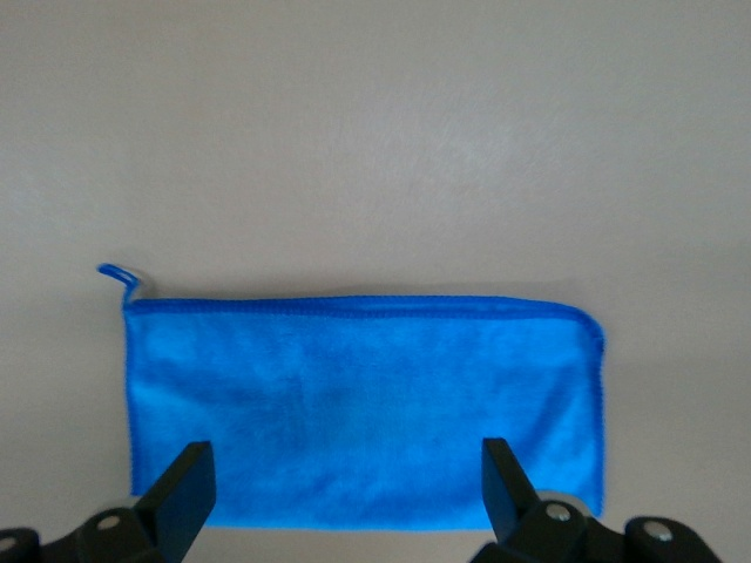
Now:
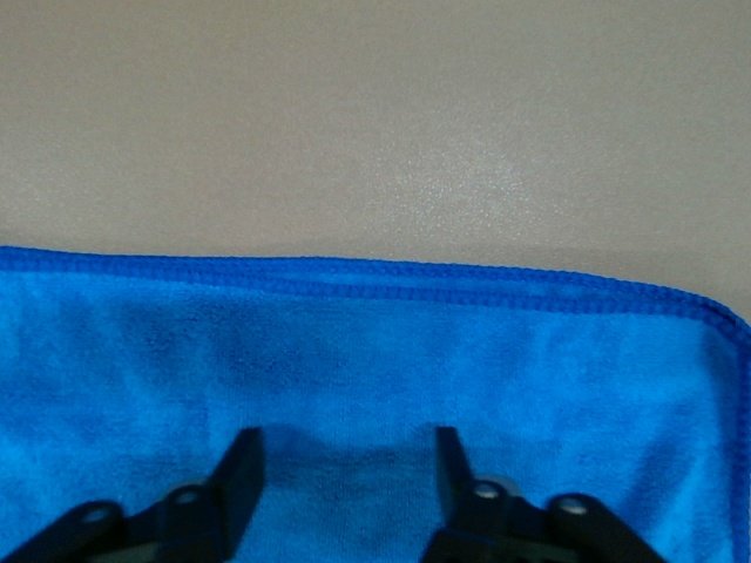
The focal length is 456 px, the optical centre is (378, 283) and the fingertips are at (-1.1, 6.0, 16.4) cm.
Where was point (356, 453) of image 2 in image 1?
[385, 402]
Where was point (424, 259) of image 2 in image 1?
[417, 293]
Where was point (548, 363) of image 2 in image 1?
[490, 348]
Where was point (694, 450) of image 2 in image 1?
[573, 392]
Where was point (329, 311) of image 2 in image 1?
[366, 326]
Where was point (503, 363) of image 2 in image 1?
[465, 349]
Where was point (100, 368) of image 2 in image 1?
[240, 364]
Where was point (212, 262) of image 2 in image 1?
[298, 301]
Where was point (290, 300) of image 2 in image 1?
[344, 321]
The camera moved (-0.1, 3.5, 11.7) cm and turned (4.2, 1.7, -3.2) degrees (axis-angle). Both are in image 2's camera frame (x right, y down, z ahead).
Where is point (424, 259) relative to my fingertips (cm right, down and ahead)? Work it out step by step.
In image 1: (417, 293)
Lens distortion: small
Without the rotation = (417, 293) rotated by (-4.2, -1.7, 3.2) degrees = (402, 328)
Shift in y = 328 - 259 = 69 px
Pixels from centre = 328 - 283 = 45 px
Depth = (focal length * move down - pixels from centre * move ahead) / shift = (456 * 3.5 - 45 * 11.7) / 69 = (1596 - 526.5) / 69 = 1069.5 / 69 = 15.5 cm
Right of the camera = (x - centre x) * depth / focal length = (424 - 378) * 15.5 / 456 = 1.6 cm
Down from the camera = (y - centre y) * depth / focal length = (259 - 283) * 15.5 / 456 = -0.8 cm
From the fingertips = (right, down, depth) - fingertips = (1.6, -0.8, 15.5) - (-1.1, 6.0, 16.4) = (2.7, -6.8, -0.9) cm
Is that point where the fingertips would close? no
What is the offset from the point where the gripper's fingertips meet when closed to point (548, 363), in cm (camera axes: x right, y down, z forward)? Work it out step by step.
In image 1: (490, 348)
Lens distortion: small
Without the rotation = (490, 348) rotated by (-4.2, -1.7, 3.2) degrees = (472, 388)
Shift in x = 472 - 548 = -76 px
Pixels from centre = 472 - 378 = 94 px
Depth = (focal length * move right - pixels from centre * move ahead) / shift = (456 * (-0.1) - 94 * 11.7) / (-76) = (-45.6 - 1099.8) / (-76) = -1145.4 / (-76) = 15.1 cm
Right of the camera = (x - centre x) * depth / focal length = (548 - 378) * 15.1 / 456 = 5.6 cm
Down from the camera = (y - centre y) * depth / focal length = (363 - 283) * 15.1 / 456 = 2.6 cm
From the fingertips = (right, down, depth) - fingertips = (5.6, 2.6, 15.1) - (-1.1, 6.0, 16.4) = (6.7, -3.4, -1.3) cm
Is that point where the fingertips would close? no
